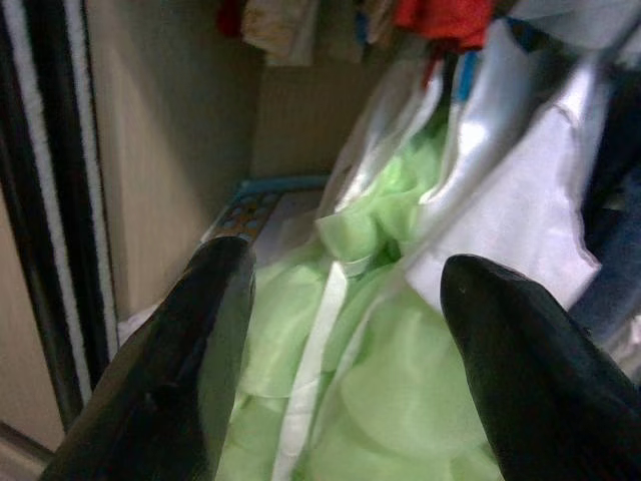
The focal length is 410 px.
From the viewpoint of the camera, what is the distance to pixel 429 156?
0.34 metres

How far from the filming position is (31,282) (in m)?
0.42

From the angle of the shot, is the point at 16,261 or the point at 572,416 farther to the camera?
the point at 16,261

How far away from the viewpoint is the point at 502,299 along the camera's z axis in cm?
7.5

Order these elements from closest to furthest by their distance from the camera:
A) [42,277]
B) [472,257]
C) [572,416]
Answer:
[572,416] < [472,257] < [42,277]

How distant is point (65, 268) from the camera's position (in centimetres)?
41.8

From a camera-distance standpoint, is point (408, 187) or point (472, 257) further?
point (408, 187)

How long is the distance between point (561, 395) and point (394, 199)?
0.30 metres

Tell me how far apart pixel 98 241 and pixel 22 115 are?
138 mm

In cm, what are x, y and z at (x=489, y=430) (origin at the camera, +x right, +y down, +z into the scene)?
(3.3, 3.8, 8.2)

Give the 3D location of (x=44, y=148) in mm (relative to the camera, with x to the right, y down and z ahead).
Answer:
(-242, -79, 352)

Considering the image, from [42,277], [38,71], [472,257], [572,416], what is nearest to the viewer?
[572,416]

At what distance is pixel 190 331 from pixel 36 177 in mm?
383

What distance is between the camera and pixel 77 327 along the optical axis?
1.519 ft

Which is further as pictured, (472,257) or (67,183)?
(67,183)

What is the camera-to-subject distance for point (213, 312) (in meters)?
0.07

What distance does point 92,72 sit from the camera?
417 mm

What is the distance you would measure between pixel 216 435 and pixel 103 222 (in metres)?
0.41

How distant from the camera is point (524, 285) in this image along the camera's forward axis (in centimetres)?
7.9

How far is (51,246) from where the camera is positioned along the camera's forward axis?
398 mm

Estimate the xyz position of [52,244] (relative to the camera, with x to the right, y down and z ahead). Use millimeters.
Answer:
(-265, 4, 397)

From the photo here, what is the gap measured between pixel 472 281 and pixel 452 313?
0.58 inches

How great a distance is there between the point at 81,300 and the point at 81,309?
13mm
